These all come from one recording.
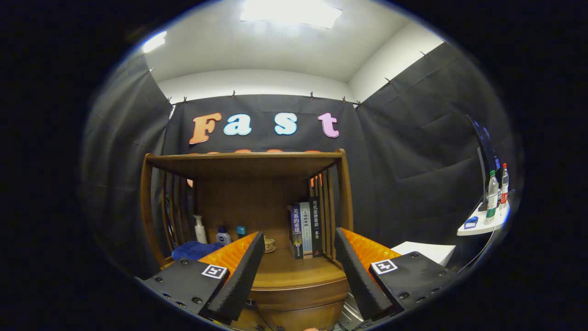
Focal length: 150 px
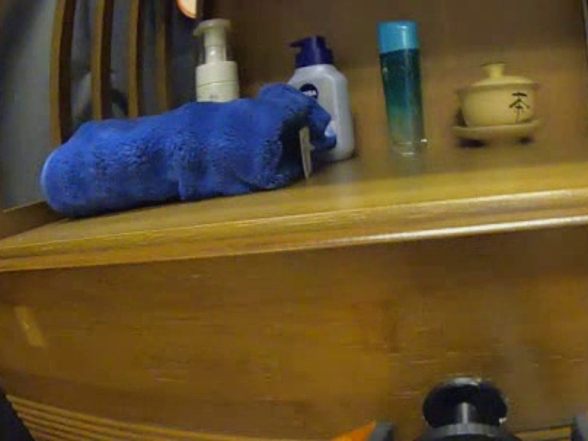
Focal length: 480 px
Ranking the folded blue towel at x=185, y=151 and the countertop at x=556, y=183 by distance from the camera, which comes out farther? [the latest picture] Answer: The folded blue towel.
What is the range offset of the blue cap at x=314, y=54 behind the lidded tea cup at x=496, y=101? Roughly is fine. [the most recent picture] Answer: 0.06 m.
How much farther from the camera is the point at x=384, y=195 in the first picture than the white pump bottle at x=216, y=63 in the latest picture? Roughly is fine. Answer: 0.60 m.
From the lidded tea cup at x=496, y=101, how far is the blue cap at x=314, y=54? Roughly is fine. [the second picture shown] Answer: 0.18 m.
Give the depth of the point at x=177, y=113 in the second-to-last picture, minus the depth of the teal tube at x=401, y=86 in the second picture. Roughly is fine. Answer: 0.55 m.
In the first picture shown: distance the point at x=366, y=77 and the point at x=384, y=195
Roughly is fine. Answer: 2.01 m.
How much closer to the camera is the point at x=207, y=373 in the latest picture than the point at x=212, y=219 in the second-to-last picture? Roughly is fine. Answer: 0.39 m.
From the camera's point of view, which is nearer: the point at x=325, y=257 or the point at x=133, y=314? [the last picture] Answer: The point at x=325, y=257.
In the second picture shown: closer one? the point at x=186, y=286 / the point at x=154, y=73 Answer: The point at x=186, y=286.
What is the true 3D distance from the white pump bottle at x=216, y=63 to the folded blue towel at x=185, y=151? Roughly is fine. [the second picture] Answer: 0.25 m.
